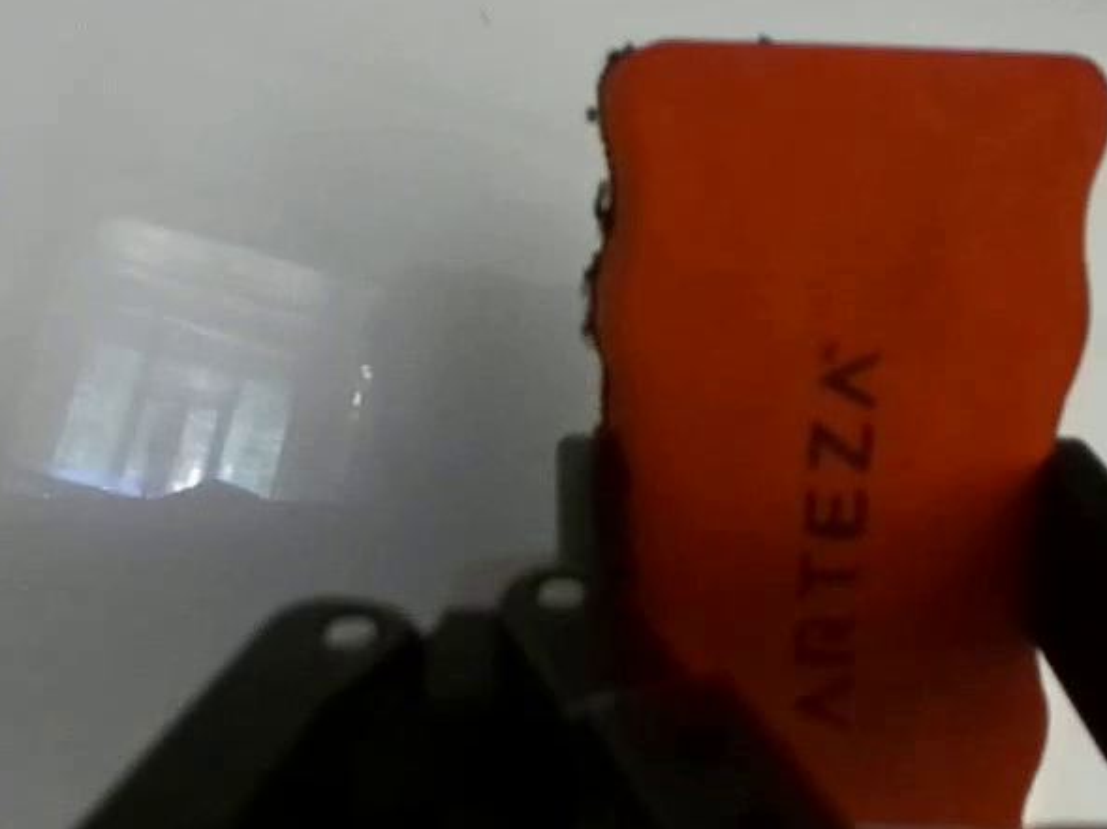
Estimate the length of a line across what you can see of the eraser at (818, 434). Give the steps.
Actual size ≈ 5.0 cm
Edges: (601, 425), (1052, 444)
Apparent size = √((1052 - 601)² + (444 - 425)²) = 451 px
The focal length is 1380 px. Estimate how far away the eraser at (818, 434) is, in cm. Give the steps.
Distance from the camera = focal length × actual size / apparent size = 1380 × 5.0 / 451 = 15.3 cm
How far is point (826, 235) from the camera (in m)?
0.146
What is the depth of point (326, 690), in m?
0.109
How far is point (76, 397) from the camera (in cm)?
22.8
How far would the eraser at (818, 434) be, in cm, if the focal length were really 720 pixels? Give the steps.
Distance from the camera = focal length × actual size / apparent size = 720 × 5.0 / 451 = 8.0 cm
